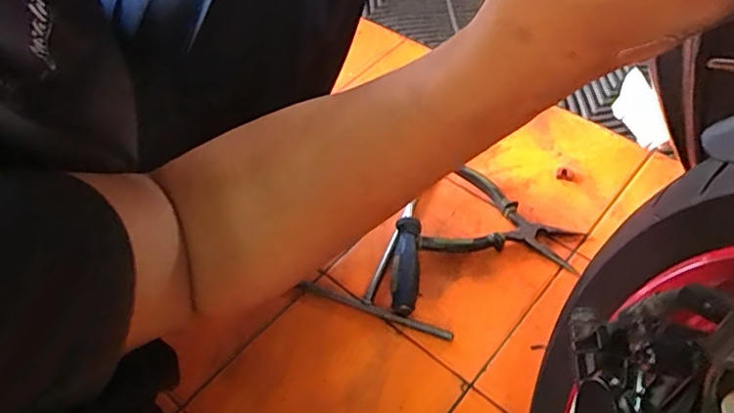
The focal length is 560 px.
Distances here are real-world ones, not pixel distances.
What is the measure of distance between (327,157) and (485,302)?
0.42 meters

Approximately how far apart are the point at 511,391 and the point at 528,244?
175mm

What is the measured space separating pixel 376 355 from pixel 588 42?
457 mm

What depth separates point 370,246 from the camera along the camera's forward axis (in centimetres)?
67.0

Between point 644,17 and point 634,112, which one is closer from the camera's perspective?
point 644,17

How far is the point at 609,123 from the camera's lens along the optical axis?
2.545ft

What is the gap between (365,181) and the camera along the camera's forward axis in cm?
24.3

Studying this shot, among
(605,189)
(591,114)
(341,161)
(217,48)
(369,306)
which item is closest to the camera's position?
(341,161)

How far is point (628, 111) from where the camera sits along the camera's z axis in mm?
655

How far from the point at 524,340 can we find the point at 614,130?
1.149ft

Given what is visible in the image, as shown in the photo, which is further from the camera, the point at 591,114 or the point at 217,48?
the point at 591,114

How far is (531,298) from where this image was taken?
61.9cm

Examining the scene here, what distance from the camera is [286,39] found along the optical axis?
1.501 feet

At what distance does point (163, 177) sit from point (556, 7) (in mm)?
209

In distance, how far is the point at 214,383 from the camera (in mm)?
559

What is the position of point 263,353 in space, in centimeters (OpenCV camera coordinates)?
(-10.6, 15.2, 57.9)

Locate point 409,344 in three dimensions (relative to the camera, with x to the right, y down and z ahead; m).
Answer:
(0.045, 0.145, 0.592)

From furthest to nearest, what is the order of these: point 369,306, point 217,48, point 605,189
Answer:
point 605,189, point 369,306, point 217,48

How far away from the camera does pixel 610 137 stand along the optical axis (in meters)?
0.76

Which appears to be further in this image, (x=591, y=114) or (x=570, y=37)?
(x=591, y=114)

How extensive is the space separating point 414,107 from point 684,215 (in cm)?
18.3

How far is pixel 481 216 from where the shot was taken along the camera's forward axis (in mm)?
687

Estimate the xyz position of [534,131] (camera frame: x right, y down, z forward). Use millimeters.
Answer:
(229, -102, 769)
